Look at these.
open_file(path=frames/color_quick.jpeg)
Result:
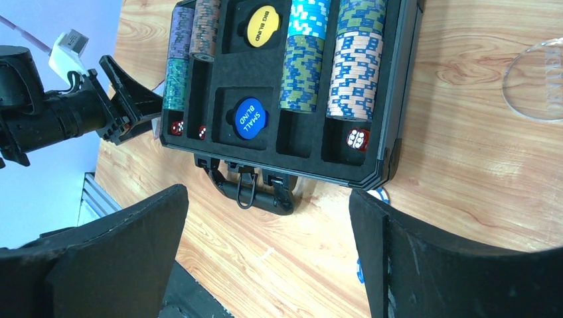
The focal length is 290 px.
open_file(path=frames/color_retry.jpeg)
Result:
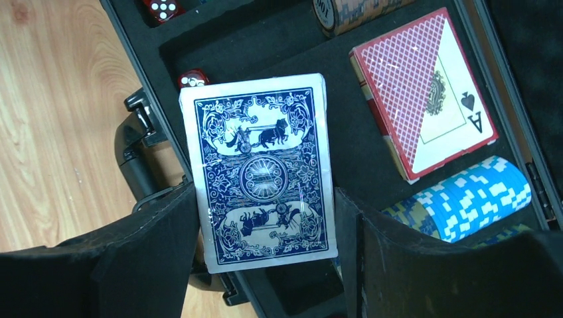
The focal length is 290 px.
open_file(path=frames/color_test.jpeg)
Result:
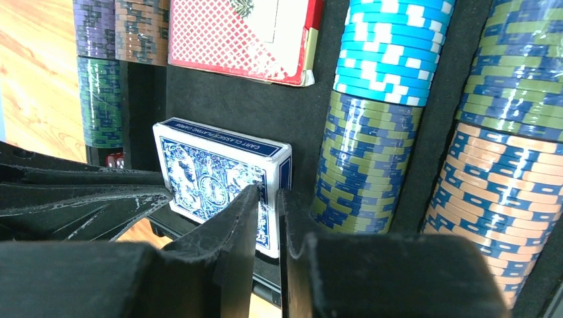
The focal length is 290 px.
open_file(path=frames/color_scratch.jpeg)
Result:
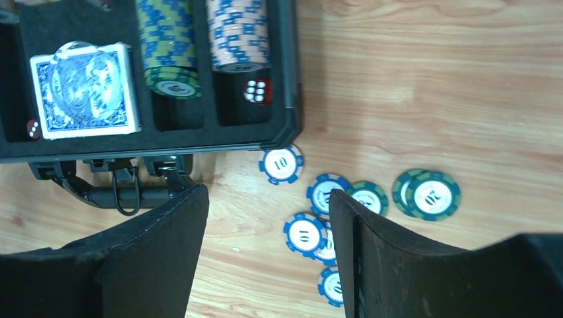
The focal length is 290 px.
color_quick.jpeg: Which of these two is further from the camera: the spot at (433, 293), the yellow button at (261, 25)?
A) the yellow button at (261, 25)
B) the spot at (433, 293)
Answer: A
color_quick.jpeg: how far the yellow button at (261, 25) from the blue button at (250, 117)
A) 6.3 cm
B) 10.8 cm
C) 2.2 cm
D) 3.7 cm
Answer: B
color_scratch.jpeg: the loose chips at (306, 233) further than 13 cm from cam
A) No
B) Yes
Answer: B
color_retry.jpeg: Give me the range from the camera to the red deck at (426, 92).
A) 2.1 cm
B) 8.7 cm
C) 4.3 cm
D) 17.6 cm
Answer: D
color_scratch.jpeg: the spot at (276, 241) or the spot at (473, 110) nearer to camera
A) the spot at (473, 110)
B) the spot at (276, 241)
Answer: A
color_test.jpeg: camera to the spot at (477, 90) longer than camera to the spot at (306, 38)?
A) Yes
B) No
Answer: B
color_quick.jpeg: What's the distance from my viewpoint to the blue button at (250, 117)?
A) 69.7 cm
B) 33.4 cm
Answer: B
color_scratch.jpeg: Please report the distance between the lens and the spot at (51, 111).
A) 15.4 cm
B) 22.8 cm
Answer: B
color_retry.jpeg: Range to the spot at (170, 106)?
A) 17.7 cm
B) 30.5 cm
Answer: A
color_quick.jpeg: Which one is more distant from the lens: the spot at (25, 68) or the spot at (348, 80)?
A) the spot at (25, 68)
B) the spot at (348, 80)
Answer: A
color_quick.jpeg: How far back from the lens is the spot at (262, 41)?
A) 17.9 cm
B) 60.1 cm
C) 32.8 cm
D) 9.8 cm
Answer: C
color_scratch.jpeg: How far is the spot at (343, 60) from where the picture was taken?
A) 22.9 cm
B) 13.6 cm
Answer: A
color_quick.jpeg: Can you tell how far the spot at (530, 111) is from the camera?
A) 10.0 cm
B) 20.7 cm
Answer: B
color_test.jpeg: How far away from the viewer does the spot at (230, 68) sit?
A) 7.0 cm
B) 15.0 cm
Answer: B
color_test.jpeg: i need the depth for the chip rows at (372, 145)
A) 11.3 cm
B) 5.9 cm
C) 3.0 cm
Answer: A
